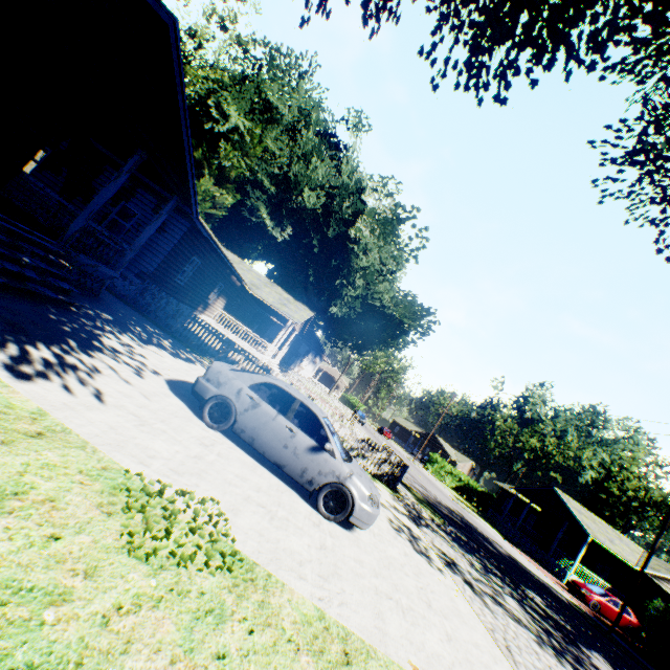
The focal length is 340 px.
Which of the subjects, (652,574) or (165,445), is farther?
(652,574)

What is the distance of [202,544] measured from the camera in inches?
143

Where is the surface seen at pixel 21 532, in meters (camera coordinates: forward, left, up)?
(2.49, 2.33, -1.47)

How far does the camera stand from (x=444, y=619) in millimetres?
5957

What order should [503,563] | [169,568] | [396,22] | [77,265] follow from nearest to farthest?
1. [169,568]
2. [77,265]
3. [396,22]
4. [503,563]

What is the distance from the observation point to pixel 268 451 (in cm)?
693

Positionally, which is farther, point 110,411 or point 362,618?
point 110,411

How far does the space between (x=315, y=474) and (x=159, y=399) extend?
3.48 m

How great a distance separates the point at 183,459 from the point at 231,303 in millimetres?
22979

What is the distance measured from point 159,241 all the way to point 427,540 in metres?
15.9

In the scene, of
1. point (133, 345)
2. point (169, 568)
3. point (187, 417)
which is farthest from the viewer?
point (133, 345)

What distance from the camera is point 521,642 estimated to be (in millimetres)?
7352

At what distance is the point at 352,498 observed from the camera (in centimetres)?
709

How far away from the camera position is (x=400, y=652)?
4.19 m

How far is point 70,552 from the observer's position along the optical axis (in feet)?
8.52

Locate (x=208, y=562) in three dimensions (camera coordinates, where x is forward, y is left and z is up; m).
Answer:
(3.38, 1.27, -2.29)

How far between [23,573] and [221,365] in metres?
5.36

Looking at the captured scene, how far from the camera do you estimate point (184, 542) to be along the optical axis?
3.39m

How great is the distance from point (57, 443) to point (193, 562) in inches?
77.0

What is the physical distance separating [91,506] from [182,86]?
967cm

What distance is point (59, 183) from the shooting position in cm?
1519

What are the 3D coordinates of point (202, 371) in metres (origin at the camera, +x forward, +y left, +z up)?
(11.83, 4.68, -1.28)

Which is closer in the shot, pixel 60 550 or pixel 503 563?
pixel 60 550
